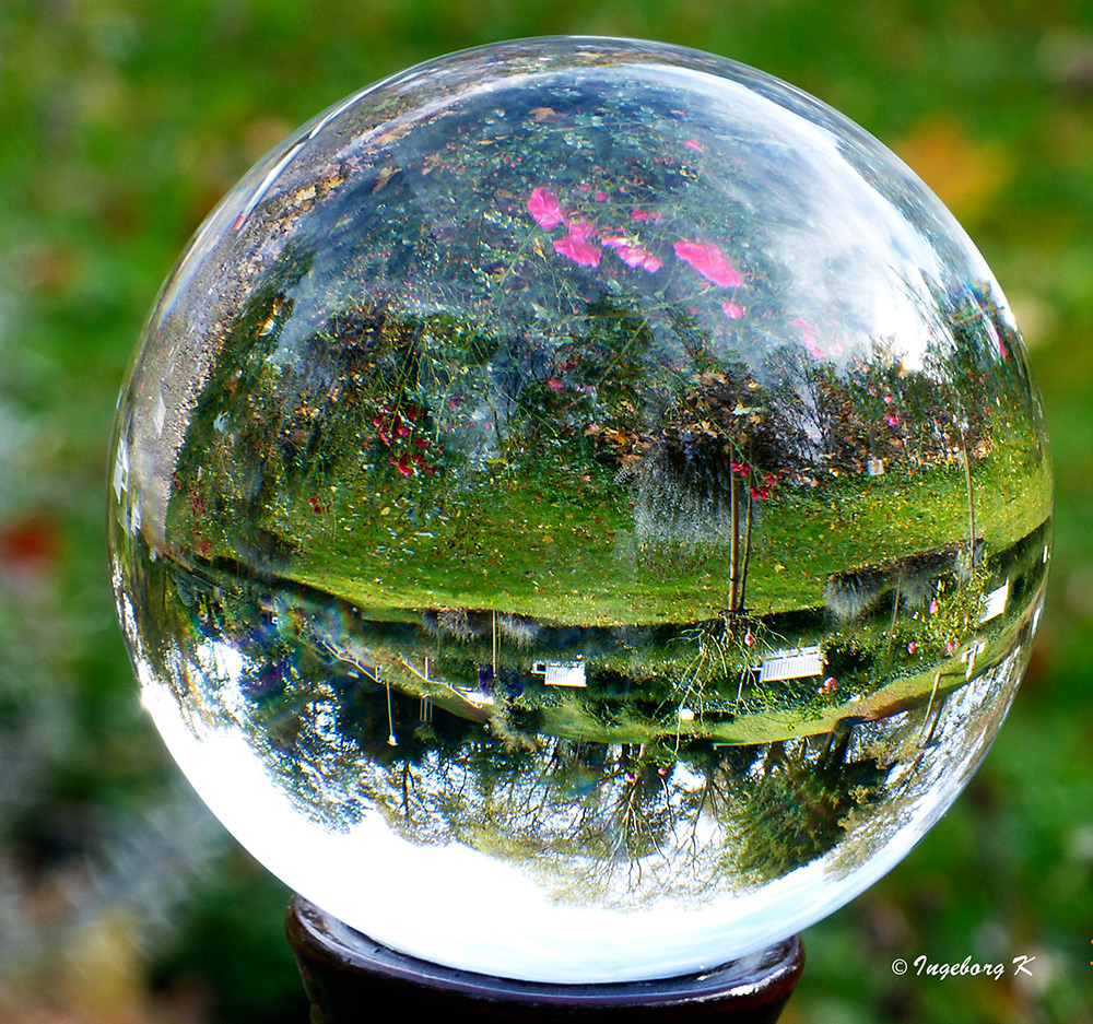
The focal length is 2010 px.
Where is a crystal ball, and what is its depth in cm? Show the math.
Location: (582, 510)
Edge pixels: (437, 956), (719, 58)
Size in pixels = √((719 - 437)² + (956 - 58)²) = 941 px
Actual size ≈ 10.0 cm
Distance = focal length · actual size / size in pixels = 2010 · 10.0 / 941 = 21.4 cm
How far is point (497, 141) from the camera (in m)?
0.218
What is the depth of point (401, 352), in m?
0.210
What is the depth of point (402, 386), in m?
0.209
